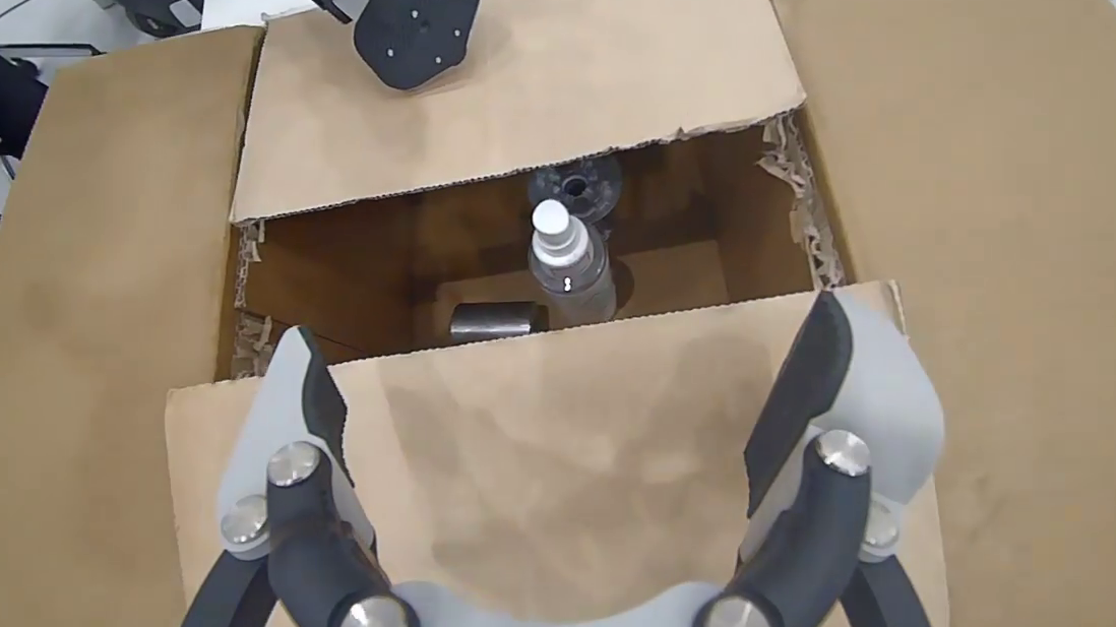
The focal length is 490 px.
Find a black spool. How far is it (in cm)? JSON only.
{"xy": [575, 184], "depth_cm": 29.5}
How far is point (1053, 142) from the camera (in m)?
0.150
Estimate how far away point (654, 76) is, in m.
0.188
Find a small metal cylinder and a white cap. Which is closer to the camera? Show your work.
Small metal cylinder: pixel (491, 320), depth ~ 31.0 cm
White cap: pixel (568, 257), depth ~ 23.2 cm
Comparison: 23.2 < 31.0
Closer: white cap
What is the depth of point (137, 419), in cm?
17.6
